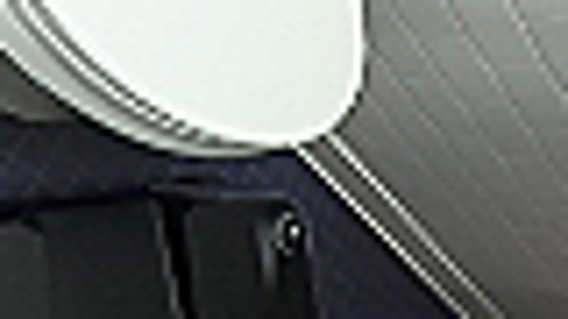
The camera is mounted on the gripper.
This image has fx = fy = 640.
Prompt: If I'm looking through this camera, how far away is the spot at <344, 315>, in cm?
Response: 146.3 cm.

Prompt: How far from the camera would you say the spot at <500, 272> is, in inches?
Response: 59.7 in.

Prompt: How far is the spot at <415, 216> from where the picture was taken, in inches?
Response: 57.0 in.

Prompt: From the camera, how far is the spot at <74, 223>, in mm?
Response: 761 mm.

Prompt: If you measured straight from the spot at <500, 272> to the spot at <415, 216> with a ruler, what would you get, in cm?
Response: 25.9 cm.

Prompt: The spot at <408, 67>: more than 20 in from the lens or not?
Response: Yes.

